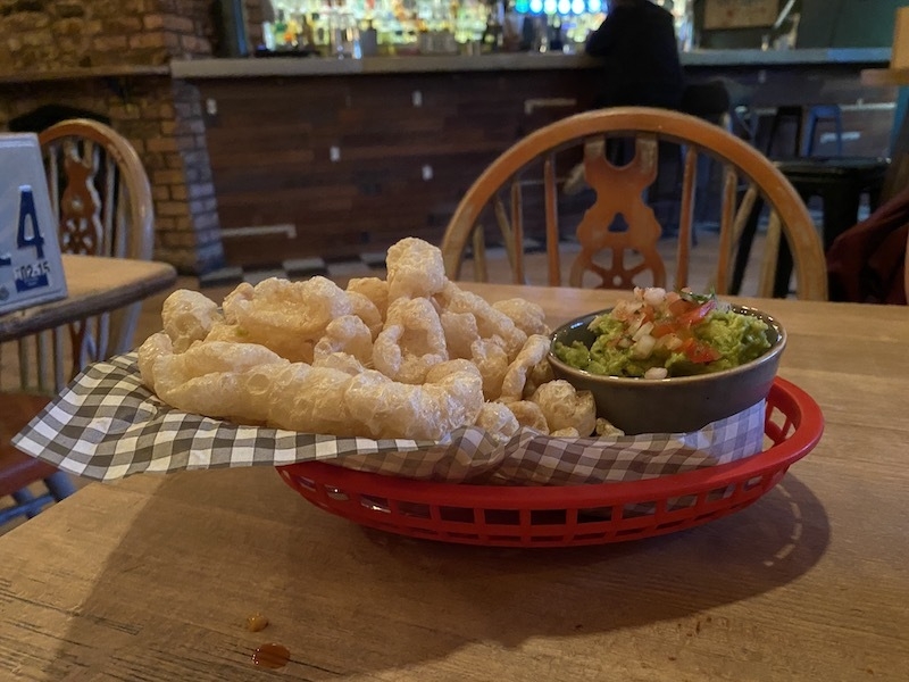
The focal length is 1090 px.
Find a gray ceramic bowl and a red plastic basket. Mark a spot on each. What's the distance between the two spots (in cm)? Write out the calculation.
Gray ceramic bowl: at (672, 392), depth ≈ 49.8 cm
Red plastic basket: at (568, 500), depth ≈ 46.4 cm
Offset in the image plane ≈ 6.8 cm
Depth offset = 49.8 - 46.4 = 3.4 cm
Straight-line distance = √(offset in the image plane² + depth offset²) = √(6.8² + 3.4²) = 7.6 cm
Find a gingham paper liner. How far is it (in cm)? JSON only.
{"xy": [177, 438], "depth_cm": 47.7}
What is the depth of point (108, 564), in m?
0.513
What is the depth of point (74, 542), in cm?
53.1
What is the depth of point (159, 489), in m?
0.578
